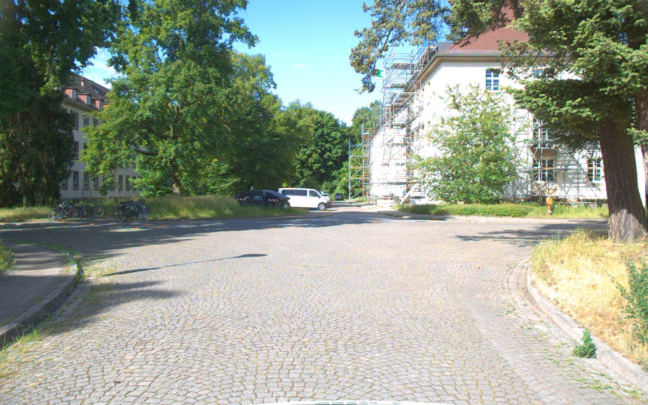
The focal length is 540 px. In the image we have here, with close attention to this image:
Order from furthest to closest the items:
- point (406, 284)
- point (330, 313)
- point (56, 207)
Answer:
point (56, 207) > point (406, 284) > point (330, 313)

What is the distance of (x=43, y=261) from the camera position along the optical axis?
12.6 metres

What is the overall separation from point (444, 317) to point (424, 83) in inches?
1856

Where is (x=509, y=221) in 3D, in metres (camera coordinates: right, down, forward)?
(8.80, 1.03, 26.68)

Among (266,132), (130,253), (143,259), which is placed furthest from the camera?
(266,132)

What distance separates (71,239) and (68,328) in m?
13.7

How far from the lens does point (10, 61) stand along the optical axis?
18.1m

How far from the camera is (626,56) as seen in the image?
30.5 ft

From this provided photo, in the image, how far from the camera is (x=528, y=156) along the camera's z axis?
1751 inches

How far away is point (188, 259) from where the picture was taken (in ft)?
40.6

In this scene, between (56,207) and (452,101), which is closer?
(56,207)

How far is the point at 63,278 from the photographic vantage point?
9520 mm

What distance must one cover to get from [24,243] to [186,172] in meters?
34.8

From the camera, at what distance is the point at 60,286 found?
8.84 meters

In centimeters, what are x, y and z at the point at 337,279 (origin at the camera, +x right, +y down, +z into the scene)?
(14, 131, 934)

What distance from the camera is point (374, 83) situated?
15.2 m

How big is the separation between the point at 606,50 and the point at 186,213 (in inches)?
1068

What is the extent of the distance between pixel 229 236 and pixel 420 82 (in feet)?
128

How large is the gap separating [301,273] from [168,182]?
57.3 m

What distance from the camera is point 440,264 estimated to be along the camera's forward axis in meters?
11.5

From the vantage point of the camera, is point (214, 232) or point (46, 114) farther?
point (46, 114)

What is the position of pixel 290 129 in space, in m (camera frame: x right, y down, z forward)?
(-5.68, -9.55, 78.56)

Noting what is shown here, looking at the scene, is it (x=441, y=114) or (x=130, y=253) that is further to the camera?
(x=441, y=114)
